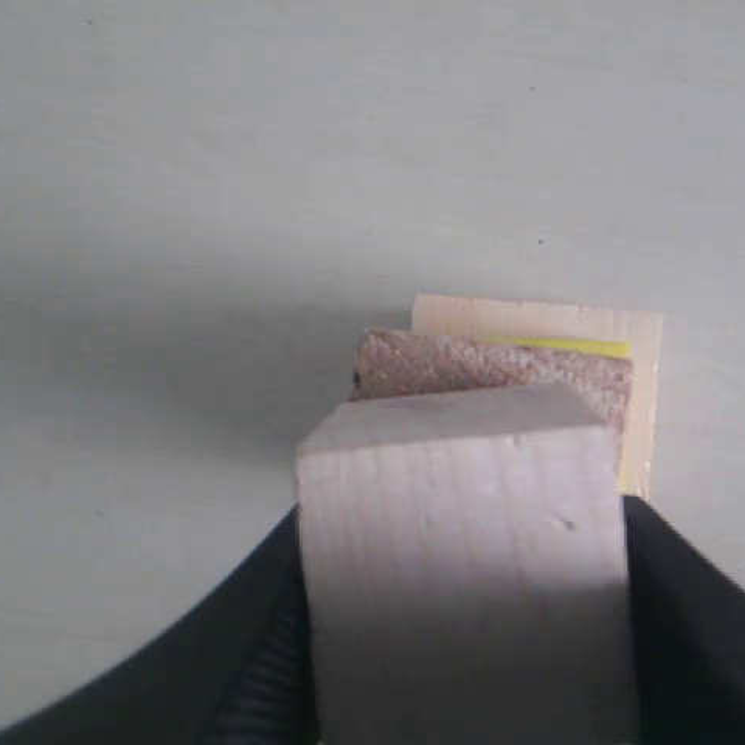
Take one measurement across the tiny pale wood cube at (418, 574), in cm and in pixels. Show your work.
Actual size ≈ 3.7 cm
Edges: (305, 583), (626, 560)
Size in pixels = √((626 - 305)² + (583 - 560)²) = 322 px
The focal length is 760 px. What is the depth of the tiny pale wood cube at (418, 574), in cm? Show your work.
Depth = focal length · actual size / size in pixels = 760 · 3.7 / 322 = 8.7 cm
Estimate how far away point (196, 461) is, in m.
0.346
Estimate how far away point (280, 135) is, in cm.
34.4
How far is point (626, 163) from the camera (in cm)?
32.2
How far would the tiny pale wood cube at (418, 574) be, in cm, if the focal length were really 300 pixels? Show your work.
Depth = focal length · actual size / size in pixels = 300 · 3.7 / 322 = 3.4 cm
